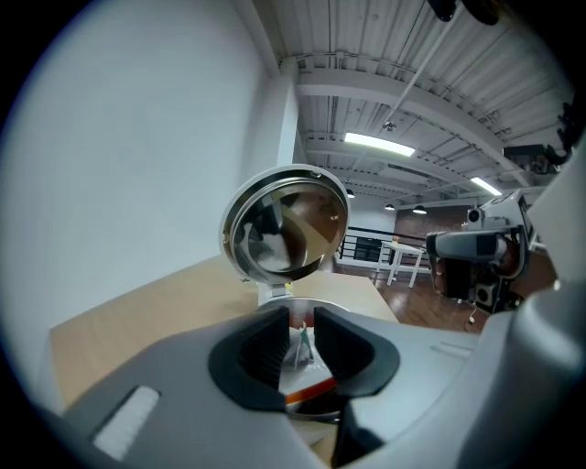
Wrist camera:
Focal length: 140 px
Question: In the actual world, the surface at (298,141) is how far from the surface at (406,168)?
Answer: Around 282.4 centimetres.

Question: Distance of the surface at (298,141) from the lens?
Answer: Looks like 245.7 centimetres.

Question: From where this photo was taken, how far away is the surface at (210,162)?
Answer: Depth: 71.8 centimetres.

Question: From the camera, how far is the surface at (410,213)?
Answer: 399.4 centimetres or so.

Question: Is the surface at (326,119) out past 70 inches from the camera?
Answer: Yes

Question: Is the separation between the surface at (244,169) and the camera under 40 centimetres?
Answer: No

